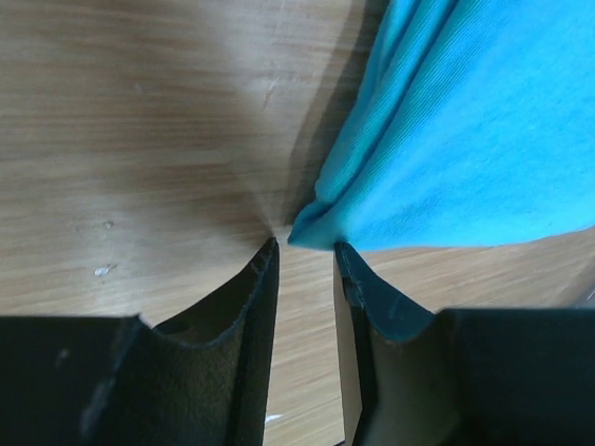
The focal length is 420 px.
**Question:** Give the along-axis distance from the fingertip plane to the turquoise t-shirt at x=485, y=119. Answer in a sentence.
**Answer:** Measured along the approach axis, the fingertips are short of the turquoise t-shirt at x=485, y=119 by 1.5cm.

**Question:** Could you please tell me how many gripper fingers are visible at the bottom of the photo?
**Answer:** There are two gripper fingers visible.

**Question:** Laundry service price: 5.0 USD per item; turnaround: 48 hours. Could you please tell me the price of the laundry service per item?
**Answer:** The laundry service costs 5.0 USD per item.

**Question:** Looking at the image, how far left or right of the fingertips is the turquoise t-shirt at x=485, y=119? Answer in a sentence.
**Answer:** Centering the tool tip on the turquoise t-shirt at x=485, y=119 calls for a sideways translation of 5.4cm to the right.

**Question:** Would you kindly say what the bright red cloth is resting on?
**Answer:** The cloth is blue, not red; it's on a wood-look surface.

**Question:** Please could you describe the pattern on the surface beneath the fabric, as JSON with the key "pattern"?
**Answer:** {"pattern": "wood grain"}

